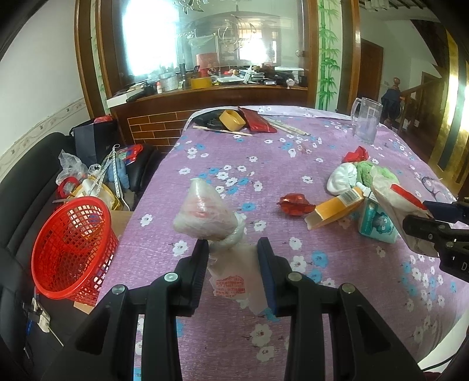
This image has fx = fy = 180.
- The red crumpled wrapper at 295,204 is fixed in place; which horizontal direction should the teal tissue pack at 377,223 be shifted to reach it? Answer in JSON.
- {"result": "left"}
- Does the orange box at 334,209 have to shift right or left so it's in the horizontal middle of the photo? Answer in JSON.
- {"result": "left"}
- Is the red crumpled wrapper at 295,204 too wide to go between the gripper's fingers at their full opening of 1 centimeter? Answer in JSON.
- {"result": true}
